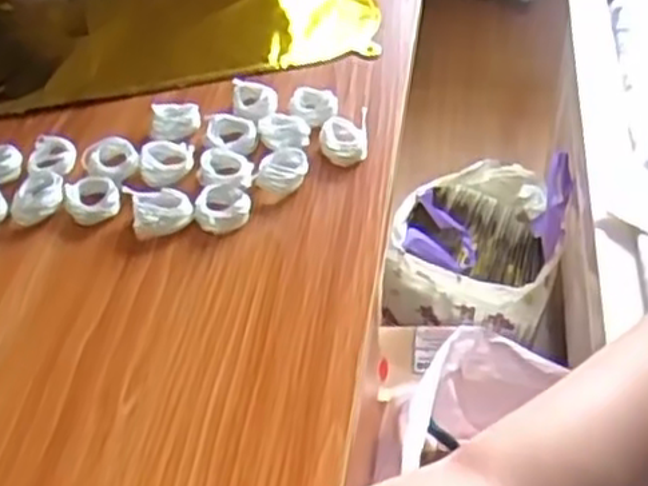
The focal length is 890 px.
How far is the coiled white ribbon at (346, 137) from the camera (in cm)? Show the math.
Edge pixels: (365, 107), (334, 165)
Actual span ≈ 3.9 cm
Apparent span = √((365 - 334)² + (165 - 107)²) = 66 px
Depth = focal length × actual span / apparent span = 890 × 3.9 / 66 = 52.6 cm
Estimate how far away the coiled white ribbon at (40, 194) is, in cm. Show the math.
Edge pixels: (37, 170), (37, 224)
Actual span ≈ 3.0 cm
Apparent span = 224 - 170 = 54 px
Depth = focal length × actual span / apparent span = 890 × 3.0 / 54 = 49.4 cm
